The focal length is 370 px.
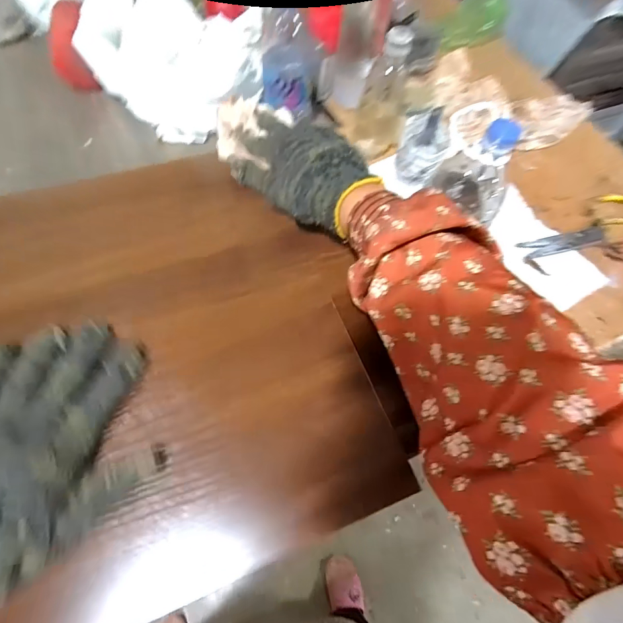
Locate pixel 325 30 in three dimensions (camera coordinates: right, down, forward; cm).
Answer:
(2.2, -44.8, 59.8)

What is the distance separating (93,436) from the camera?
0.237 m

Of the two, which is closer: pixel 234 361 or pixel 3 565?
pixel 3 565

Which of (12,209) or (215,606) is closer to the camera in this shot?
(12,209)

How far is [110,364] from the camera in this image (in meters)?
0.256

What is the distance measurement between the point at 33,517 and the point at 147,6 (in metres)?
0.677

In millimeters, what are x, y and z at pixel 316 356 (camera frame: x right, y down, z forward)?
(4, 34, 290)

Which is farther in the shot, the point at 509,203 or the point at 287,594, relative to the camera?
the point at 287,594

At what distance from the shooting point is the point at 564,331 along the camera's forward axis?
19.8 cm

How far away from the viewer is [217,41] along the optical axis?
565 mm

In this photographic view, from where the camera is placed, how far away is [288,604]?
998 millimetres

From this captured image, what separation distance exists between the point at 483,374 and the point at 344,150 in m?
0.216

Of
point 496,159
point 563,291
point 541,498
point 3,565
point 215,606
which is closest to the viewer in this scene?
point 541,498

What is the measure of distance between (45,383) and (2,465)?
2.11 inches

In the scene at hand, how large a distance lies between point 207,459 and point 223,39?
60.2 cm

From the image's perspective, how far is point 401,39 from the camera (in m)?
0.446

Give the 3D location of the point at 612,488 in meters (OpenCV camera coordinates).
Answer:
(0.112, 0.066, 0.139)

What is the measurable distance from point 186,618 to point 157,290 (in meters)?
1.080

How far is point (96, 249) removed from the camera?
313 millimetres

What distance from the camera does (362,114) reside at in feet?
1.731

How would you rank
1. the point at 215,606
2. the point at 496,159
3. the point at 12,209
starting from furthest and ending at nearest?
the point at 215,606 → the point at 496,159 → the point at 12,209

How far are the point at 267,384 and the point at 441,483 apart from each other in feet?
0.447

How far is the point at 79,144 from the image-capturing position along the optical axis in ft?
1.806
